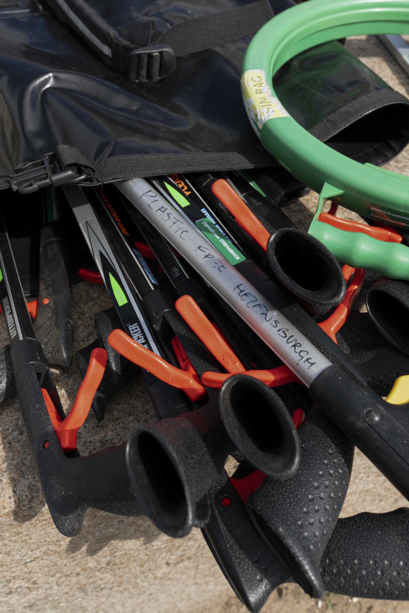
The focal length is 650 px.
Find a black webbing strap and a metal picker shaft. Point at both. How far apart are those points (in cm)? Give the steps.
Black webbing strap: pixel (155, 163), depth ≈ 64.3 cm
Metal picker shaft: pixel (122, 295), depth ≈ 62.7 cm
Gap across the image ≈ 13.6 cm
Depth gap = 64.3 - 62.7 = 1.6 cm
Total distance = √(gap across the image² + depth gap²) = √(13.6² + 1.6²) = 13.7 cm
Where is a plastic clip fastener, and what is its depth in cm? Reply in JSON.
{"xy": [42, 175], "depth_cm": 61.8}
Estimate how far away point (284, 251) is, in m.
0.522
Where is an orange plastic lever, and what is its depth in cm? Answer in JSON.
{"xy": [79, 402], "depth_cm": 56.3}
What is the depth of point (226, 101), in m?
0.732
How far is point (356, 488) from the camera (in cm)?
79.5
